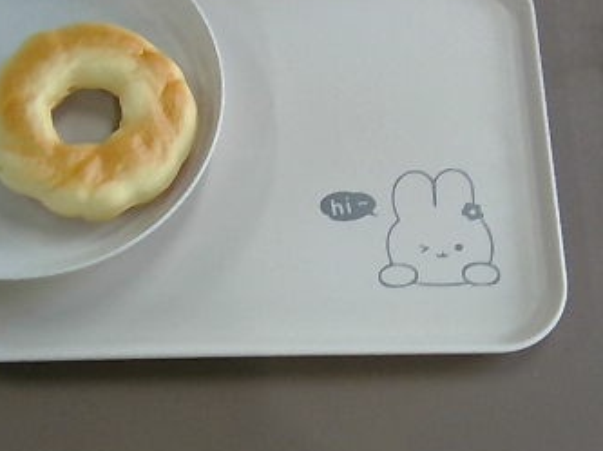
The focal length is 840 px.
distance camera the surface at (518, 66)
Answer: Roughly 0.465 m
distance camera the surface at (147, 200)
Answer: Roughly 0.417 m
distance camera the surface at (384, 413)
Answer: Roughly 0.397 m
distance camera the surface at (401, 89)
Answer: Roughly 0.462 m
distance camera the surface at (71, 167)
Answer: Roughly 0.409 m
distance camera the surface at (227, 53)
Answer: Roughly 0.472 m
